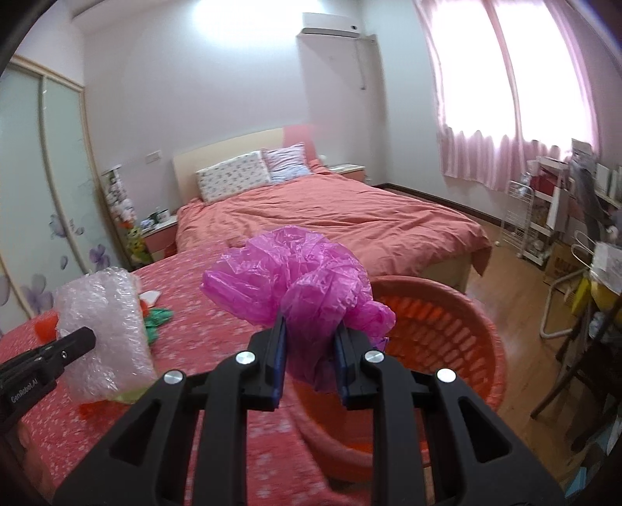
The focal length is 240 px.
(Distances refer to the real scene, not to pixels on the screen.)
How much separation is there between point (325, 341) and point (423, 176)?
2963mm

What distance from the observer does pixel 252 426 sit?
17.7cm

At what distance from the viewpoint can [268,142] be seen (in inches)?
89.45

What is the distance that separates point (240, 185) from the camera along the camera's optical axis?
83.33 inches

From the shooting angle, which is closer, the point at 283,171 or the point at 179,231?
the point at 179,231

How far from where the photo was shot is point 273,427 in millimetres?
175

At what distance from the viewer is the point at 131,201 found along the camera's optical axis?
6.394 feet

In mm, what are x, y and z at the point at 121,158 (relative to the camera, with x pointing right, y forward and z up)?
(-1926, 1724, 984)

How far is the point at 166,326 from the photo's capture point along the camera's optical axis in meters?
0.317

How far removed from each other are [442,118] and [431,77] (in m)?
0.515

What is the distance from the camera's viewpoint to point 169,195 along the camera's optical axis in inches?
83.73

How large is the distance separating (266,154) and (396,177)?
1.761 metres

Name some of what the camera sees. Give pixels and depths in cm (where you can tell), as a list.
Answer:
- orange basket (447, 331): 31.2 cm
- red cover (331, 218): 127.6 cm
- crumpled magenta plastic bag (296, 280)

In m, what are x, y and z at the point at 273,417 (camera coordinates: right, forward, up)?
(-0.034, 0.186, -0.153)

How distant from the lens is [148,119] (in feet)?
5.620

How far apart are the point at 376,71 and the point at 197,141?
2.452 metres

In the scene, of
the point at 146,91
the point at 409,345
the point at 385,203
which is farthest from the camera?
the point at 146,91

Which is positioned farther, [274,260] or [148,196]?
[148,196]
